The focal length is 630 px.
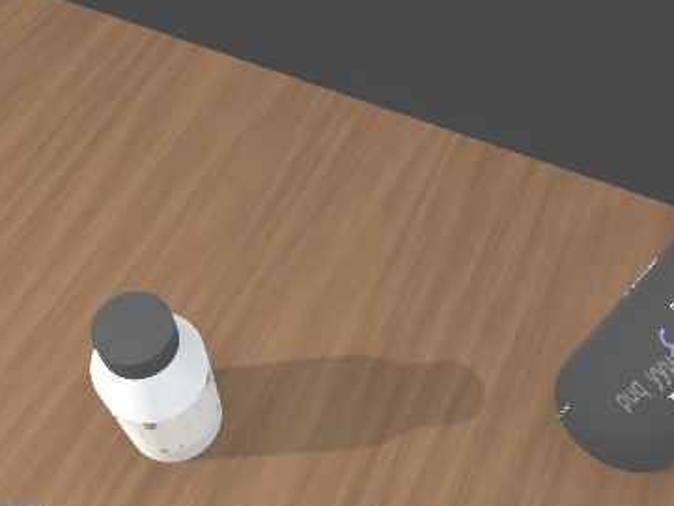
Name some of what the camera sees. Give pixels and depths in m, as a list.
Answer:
- bottle (154, 376): 0.226 m

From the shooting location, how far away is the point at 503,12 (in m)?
1.815

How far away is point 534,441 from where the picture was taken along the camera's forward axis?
303mm

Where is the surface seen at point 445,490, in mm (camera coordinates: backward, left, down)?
(-287, -50, 109)

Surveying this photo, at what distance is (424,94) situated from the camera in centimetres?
162.2

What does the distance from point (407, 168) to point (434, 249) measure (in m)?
0.060

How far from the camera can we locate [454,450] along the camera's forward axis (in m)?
0.298

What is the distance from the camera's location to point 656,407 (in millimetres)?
246

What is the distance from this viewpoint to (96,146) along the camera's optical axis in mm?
394

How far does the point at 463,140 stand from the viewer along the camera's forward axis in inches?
16.21

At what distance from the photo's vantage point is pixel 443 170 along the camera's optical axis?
397mm

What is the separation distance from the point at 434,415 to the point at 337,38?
1.557 metres

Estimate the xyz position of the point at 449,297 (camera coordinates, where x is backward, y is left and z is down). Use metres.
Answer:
(-0.346, -0.060, 0.025)
